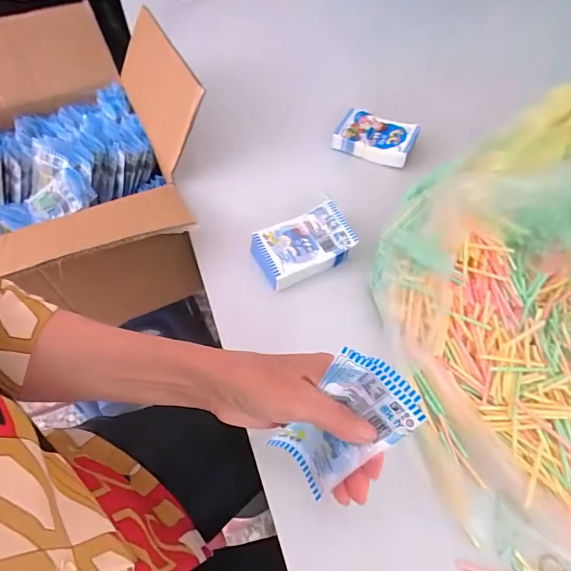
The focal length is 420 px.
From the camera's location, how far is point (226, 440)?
0.507m

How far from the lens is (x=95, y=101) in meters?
0.665

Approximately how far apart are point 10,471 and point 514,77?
1.577 meters

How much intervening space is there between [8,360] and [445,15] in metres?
1.315

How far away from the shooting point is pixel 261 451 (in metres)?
0.383

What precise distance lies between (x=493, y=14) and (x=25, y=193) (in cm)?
121.3

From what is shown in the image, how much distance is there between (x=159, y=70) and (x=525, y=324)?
73.4 cm

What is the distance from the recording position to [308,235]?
0.485 meters

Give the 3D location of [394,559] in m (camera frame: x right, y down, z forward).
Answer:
(0.089, 0.224, 0.340)

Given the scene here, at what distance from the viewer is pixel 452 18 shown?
1151mm

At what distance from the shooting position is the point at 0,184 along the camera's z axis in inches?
24.74

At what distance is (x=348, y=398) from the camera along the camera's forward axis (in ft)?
0.962

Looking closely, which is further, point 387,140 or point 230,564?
point 387,140

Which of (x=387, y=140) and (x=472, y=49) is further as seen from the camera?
(x=472, y=49)

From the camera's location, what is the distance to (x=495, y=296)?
41.5cm

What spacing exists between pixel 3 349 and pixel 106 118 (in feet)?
1.536

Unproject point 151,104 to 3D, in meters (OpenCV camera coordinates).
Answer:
(-0.274, -0.370, 0.850)

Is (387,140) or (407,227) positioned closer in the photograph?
(407,227)

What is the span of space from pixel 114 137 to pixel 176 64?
0.693 feet

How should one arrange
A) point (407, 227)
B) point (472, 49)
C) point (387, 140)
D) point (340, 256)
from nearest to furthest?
point (407, 227) < point (340, 256) < point (387, 140) < point (472, 49)

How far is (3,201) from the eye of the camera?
646 millimetres

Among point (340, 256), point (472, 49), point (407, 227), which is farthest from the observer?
point (472, 49)

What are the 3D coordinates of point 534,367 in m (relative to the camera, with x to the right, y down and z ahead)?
(0.231, 0.076, 0.385)
